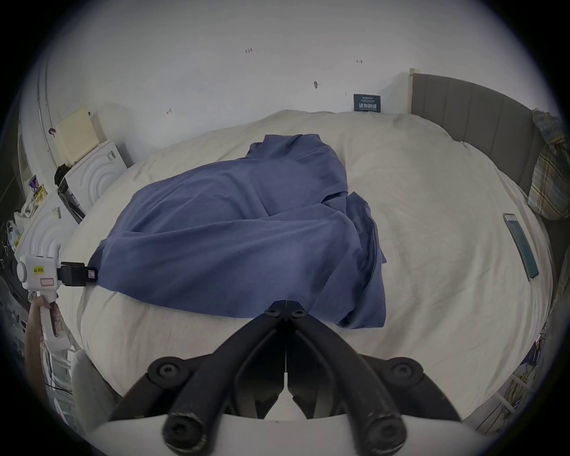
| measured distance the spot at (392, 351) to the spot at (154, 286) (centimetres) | 28 |
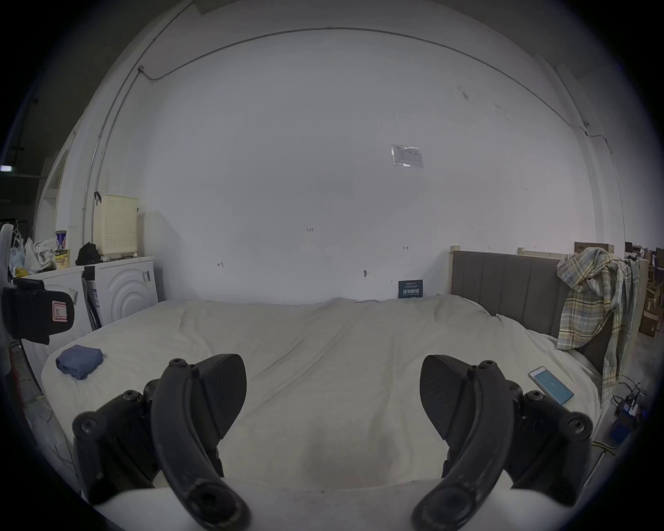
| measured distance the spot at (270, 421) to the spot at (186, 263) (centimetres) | 138 |
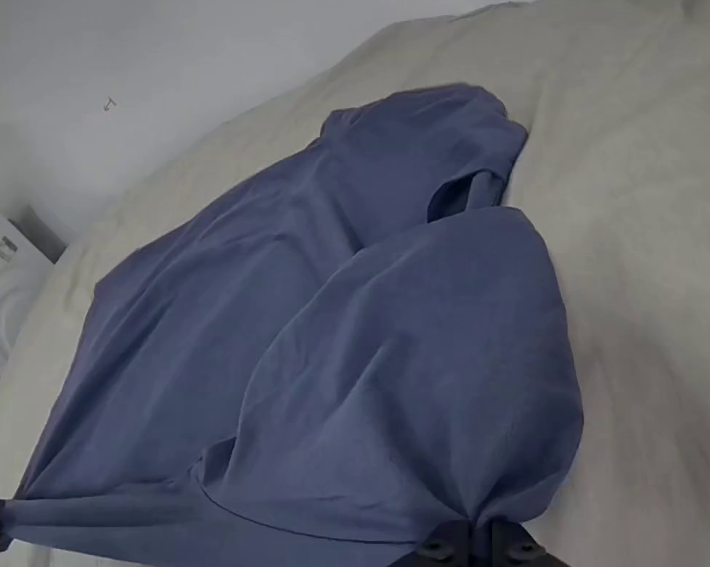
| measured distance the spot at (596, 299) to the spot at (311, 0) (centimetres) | 95 |
